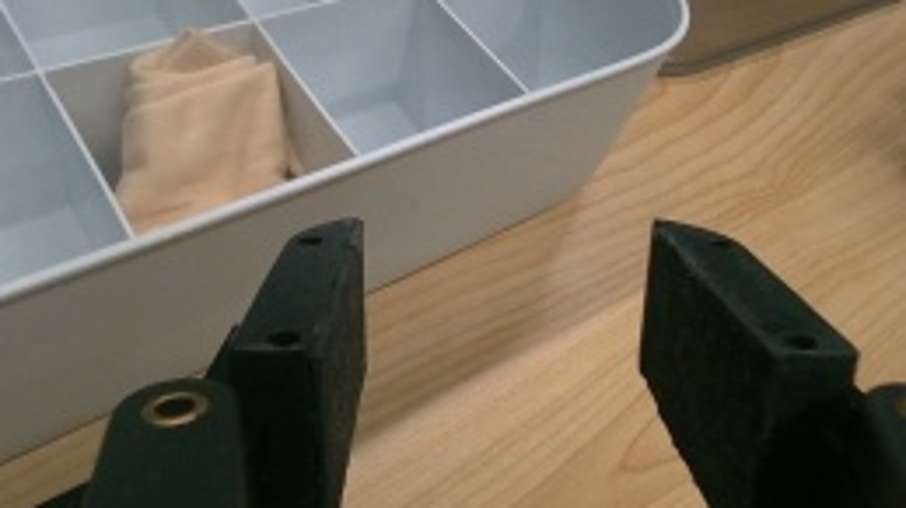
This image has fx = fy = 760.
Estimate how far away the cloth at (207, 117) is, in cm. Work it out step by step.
True span ≈ 4.5 cm
Edge pixels: (125, 146), (280, 92)
Apparent span = √((280 - 125)² + (146 - 92)²) = 164 px
Distance from the camera = focal length · true span / apparent span = 760 · 4.5 / 164 = 20.9 cm
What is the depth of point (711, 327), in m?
0.083
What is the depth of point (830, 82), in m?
0.374
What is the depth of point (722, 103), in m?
0.345
